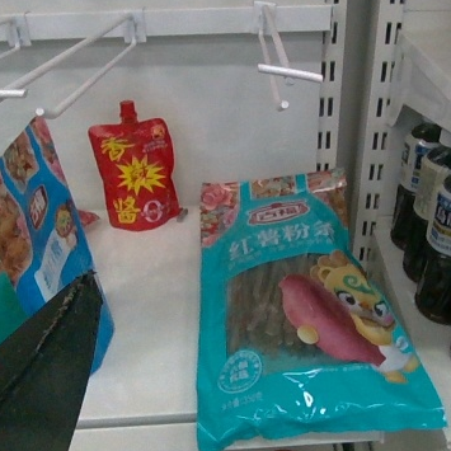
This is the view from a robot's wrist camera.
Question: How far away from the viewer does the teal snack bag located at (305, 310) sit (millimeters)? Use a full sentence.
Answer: The estimated depth of the teal snack bag located at (305, 310) from the camera is 478 millimeters.

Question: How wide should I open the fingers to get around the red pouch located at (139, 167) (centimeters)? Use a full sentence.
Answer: Side to side, the width of the red pouch located at (139, 167) is about 9.4 centimeters.

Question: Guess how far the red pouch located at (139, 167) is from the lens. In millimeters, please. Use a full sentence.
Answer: The camera is separated from the red pouch located at (139, 167) by 643 millimeters.

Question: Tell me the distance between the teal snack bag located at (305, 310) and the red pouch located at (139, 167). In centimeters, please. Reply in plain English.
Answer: Straight-line distance, the teal snack bag located at (305, 310) to the red pouch located at (139, 167): 29.0 centimeters.

